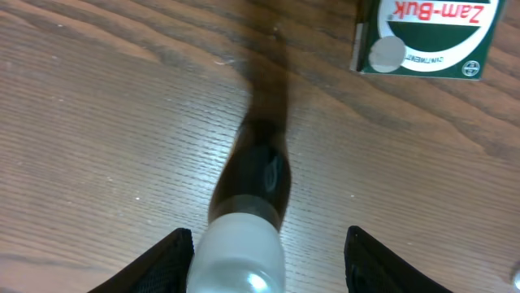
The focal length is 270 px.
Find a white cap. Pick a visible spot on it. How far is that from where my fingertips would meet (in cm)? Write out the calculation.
Where the fingertips would meet: at (259, 240), depth ≈ 9.5 cm
White cap: at (239, 260), depth ≈ 7.4 cm
Ahead = object depth − fingertip depth = 7.4 − 9.5 = -2.1 cm
Right of the fingertips ≈ -0.5 cm
Down from the fingertips ≈ -0.2 cm
Distance = √(ahead² + right² + down²) = √((-2.1)² + (-0.5)² + (-0.2)²) = 2.2 cm
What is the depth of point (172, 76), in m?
0.166
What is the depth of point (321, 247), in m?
0.209
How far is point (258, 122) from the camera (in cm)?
17.2
